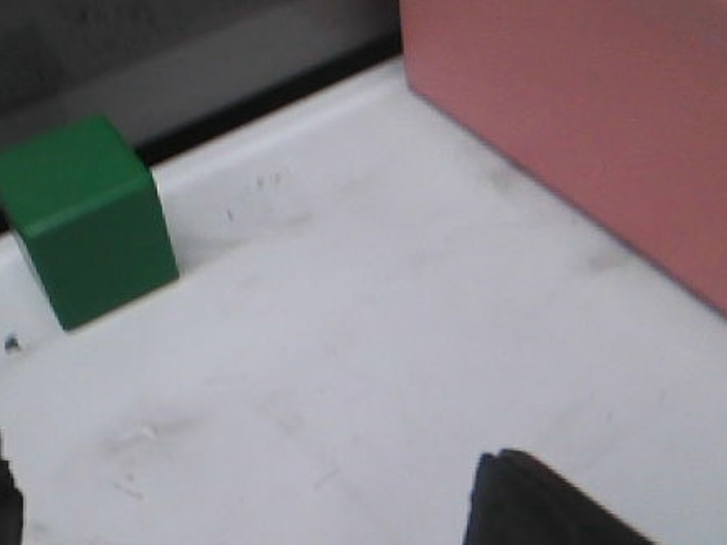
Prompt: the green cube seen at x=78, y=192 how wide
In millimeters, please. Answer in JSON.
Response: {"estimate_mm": 48}

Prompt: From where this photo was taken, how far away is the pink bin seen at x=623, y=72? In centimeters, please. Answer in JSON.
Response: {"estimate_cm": 25.6}

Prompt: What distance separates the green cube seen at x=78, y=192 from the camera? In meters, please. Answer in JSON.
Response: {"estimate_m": 0.278}

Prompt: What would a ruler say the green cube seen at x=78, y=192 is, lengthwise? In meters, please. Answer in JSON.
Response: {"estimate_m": 0.069}

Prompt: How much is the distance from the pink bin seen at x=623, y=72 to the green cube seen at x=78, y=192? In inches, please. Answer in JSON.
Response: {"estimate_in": 7.1}

